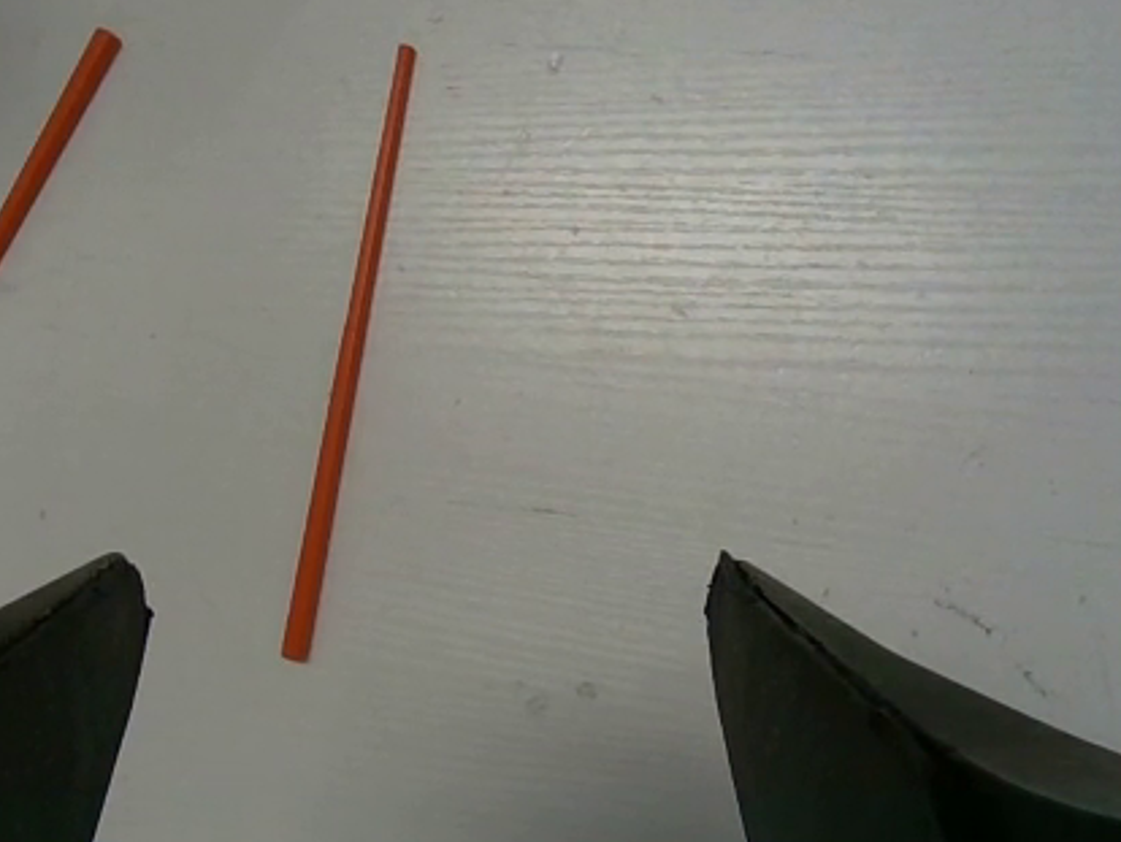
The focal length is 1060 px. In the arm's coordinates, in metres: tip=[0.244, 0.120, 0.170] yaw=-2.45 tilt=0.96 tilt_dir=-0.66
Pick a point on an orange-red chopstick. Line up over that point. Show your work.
Orange-red chopstick: at (104, 44)
Where the gripper would land: (611, 546)
Offset right in the image ≈ -0.164 m
Offset up in the image ≈ 0.161 m
Image right, in the arm's axes = (cos(yaw), sin(yaw)) = (cos(-2.45), sin(-2.45)) = (-0.770, -0.638)
Image up, in the arm's axes = (-sin(yaw), cos(yaw)) = (0.638, -0.770)
Move = offset right · image right + offset up · image up = -0.164 · (-0.770, -0.638) + 0.161 · (0.638, -0.770) = (0.229, -0.019) m
Target = tip + move = (0.244, 0.120) + (0.229, -0.019) = (0.473, 0.101) m
Length of the move = √(0.229² + (-0.019)²) = 0.230 m
Lined up to begin with (within 0.02 m)? 0.230 ≥ 0.02, so no
